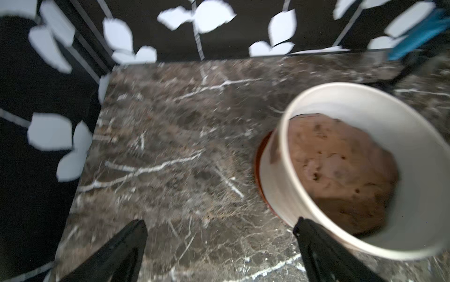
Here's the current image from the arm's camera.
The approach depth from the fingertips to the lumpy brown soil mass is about 129 mm.
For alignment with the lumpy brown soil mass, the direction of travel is right.
